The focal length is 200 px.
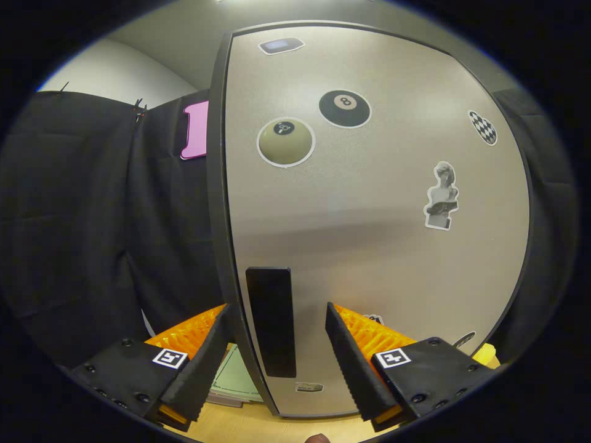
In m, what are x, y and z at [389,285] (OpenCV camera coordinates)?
(0.078, 0.058, 0.140)

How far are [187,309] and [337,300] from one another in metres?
0.817

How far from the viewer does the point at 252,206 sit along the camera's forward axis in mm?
140

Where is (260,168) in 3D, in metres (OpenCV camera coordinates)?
(-0.025, -0.044, 0.137)

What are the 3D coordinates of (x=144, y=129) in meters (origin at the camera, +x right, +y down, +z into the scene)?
(-0.700, -0.511, 0.626)

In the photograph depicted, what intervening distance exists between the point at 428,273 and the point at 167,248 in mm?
821

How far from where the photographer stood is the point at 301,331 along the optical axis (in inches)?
5.87

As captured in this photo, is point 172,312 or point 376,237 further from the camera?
point 172,312

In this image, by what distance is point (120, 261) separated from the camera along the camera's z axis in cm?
58.4

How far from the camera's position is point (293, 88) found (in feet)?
0.419

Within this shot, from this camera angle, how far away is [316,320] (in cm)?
14.7

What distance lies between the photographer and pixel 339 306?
13.6cm

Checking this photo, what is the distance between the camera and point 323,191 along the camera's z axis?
13.6cm

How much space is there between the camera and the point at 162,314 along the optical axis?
0.643 metres

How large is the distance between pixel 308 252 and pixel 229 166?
95 millimetres

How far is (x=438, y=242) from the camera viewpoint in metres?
0.133

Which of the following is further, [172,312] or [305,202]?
[172,312]

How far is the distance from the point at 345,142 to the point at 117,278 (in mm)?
1003

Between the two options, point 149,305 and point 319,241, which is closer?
point 319,241

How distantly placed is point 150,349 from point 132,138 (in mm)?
1041

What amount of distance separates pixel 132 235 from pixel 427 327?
37.59 inches
